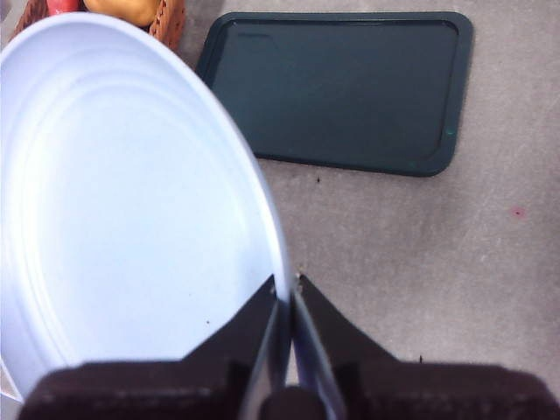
- Between the spot at pixel (49, 293) and the spot at pixel (51, 20), which is at greater depth?
- The spot at pixel (49, 293).
- Which sits in front relative to the camera, the spot at pixel (9, 114) or the spot at pixel (282, 404)?
- The spot at pixel (282, 404).
- Distance from camera to the spot at pixel (236, 287): does it exceed 300 millimetres? Return a boolean.
- False
- How far off is the spot at pixel (211, 316) from whoever took this picture?
- 158 millimetres.
- For this image, determine the depth of the spot at pixel (157, 211).
- 164 millimetres.
